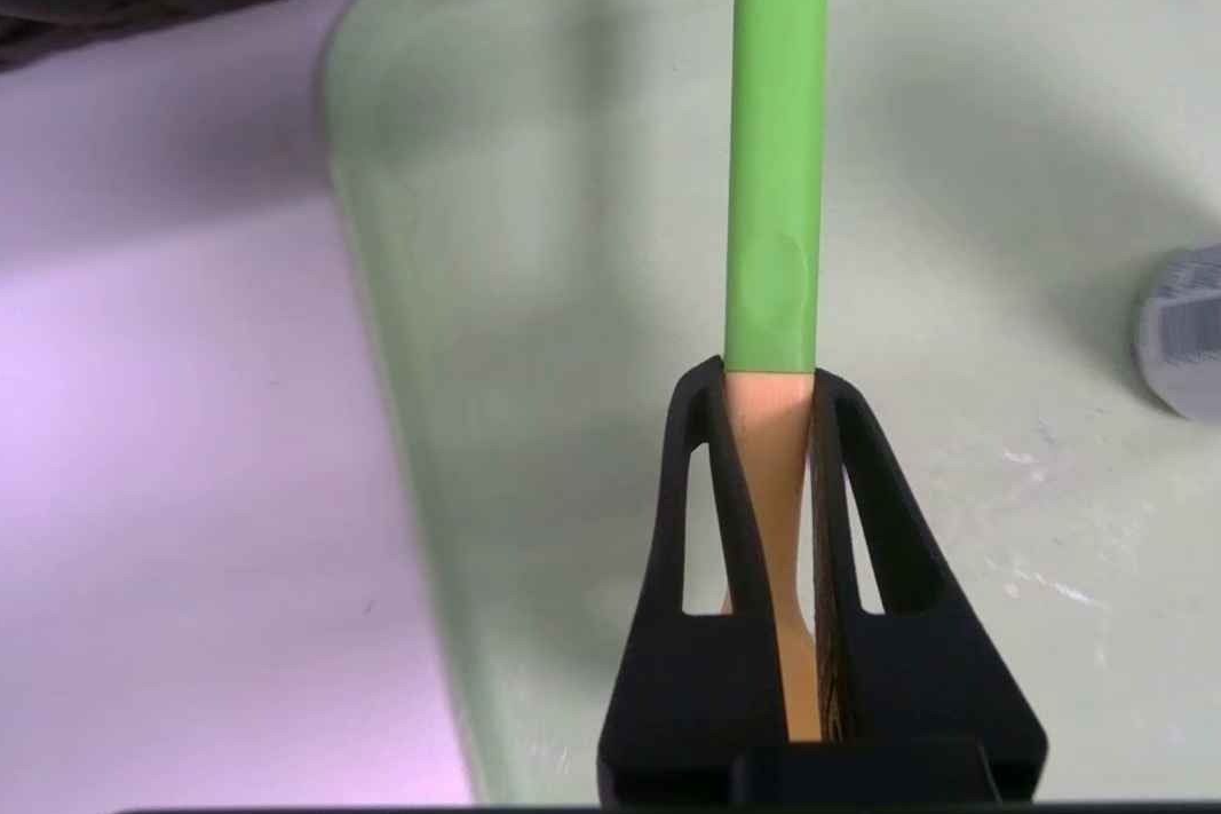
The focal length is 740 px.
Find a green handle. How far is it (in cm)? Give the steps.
Pixel: (778, 88)
Opposite edges: (730, 181), (819, 184)
Size in the image = √((819 − 730)² + (184 − 181)²) = 89 px
Actual size ≈ 1.6 cm
Depth = focal length × actual size / size in the image = 740 × 1.6 / 89 = 13.3 cm
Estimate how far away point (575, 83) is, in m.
0.184
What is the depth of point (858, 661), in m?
0.088
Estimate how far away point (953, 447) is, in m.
0.191
